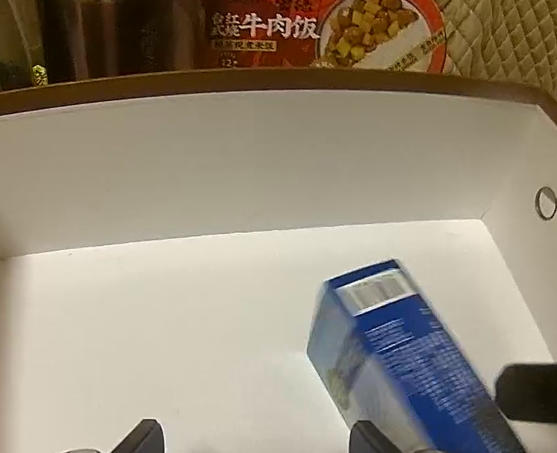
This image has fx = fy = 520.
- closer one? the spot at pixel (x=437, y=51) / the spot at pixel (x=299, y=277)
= spot at pixel (x=299, y=277)
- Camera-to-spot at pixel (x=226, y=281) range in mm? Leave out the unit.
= 296
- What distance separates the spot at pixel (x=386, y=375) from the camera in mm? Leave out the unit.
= 196
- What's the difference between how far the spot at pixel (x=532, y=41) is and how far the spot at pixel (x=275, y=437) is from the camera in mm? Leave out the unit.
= 395
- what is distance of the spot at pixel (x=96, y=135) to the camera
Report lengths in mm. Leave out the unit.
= 246
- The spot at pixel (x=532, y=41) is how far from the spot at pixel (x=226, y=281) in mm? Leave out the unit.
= 591
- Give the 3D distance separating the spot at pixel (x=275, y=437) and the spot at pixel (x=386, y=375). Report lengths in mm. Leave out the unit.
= 73
